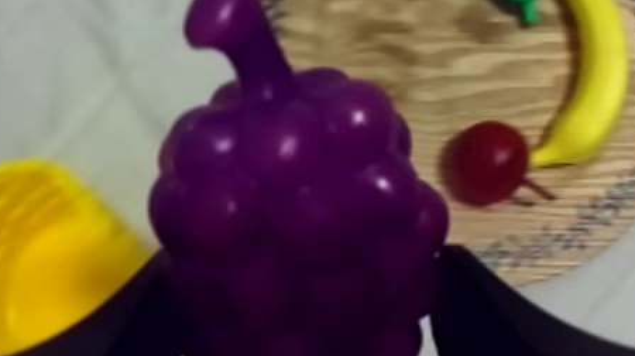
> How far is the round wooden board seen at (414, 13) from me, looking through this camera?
37cm
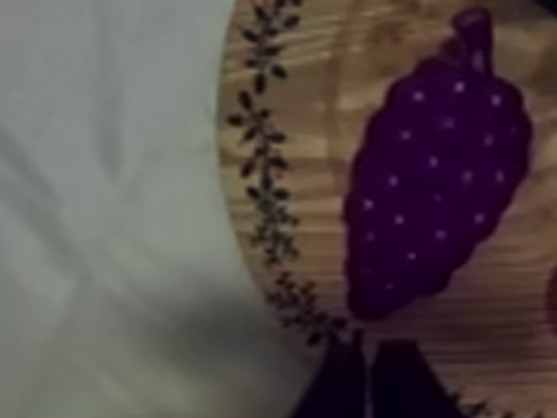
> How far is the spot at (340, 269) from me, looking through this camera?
39cm
